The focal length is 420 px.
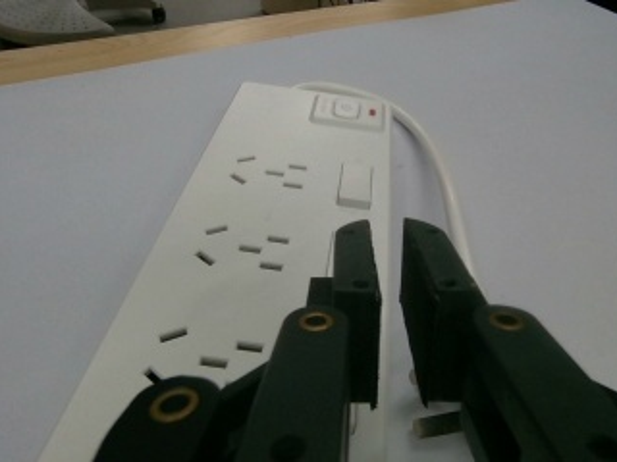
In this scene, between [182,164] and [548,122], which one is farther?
[548,122]

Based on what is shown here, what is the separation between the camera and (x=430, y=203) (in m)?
0.214

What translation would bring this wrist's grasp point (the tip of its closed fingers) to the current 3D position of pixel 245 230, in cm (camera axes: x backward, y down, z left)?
(-4.9, -0.8, 4.3)

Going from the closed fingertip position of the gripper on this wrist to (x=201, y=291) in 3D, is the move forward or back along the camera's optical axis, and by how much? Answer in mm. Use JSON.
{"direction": "forward", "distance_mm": 29}

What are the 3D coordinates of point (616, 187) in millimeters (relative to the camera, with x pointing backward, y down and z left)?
(-232, -26, -182)

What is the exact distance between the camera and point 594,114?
28.9 cm

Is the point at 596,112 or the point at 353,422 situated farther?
the point at 596,112

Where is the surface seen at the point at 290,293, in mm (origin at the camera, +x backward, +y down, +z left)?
(-142, 21, 6)

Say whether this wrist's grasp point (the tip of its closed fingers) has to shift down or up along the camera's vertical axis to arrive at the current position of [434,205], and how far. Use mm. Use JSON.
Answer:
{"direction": "up", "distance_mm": 21}

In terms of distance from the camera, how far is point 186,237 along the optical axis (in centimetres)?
15.7

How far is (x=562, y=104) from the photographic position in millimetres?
295

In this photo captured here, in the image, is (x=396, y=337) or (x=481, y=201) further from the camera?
(x=481, y=201)

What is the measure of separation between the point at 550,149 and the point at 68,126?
0.288 metres

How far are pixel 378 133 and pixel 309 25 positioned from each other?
22.5 cm

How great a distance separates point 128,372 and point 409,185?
0.160 metres

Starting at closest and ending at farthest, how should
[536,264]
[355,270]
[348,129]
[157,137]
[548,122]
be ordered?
1. [355,270]
2. [536,264]
3. [348,129]
4. [157,137]
5. [548,122]

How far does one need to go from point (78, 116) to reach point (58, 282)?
0.120 meters

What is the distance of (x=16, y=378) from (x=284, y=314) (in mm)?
92

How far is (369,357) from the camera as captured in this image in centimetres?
7.8

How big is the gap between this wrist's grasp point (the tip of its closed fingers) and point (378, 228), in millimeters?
56

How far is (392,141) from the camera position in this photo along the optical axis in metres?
0.250

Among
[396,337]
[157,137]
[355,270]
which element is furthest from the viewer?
[157,137]

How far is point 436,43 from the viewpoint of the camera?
35.5 cm

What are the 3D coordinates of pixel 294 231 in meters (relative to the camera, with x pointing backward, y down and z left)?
(-0.162, 0.000, 0.005)

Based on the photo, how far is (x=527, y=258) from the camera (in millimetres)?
191

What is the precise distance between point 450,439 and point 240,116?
17.0cm

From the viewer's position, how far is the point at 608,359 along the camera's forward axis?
156 mm
